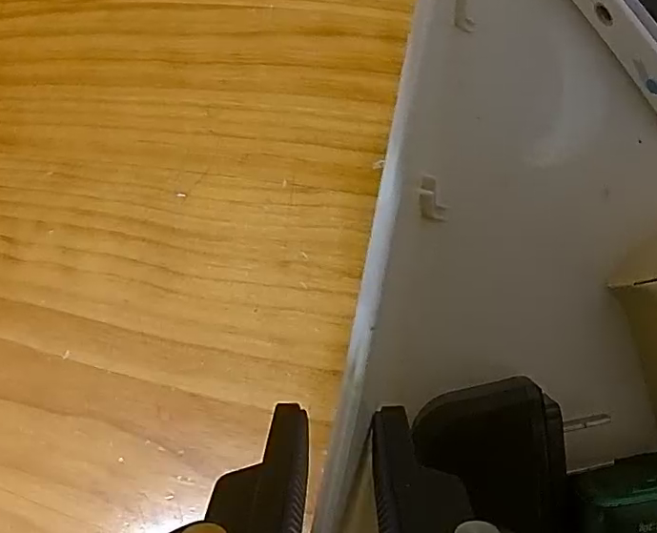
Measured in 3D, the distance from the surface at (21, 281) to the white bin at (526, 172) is 165 millimetres.
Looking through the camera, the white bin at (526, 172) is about 157 millimetres away.
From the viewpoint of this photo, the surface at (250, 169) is 172 millimetres away.
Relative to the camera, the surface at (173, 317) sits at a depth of 173 millimetres.
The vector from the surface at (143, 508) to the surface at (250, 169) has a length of 113 millimetres.
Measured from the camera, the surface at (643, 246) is 149 millimetres away.
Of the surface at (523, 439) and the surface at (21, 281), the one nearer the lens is the surface at (523, 439).
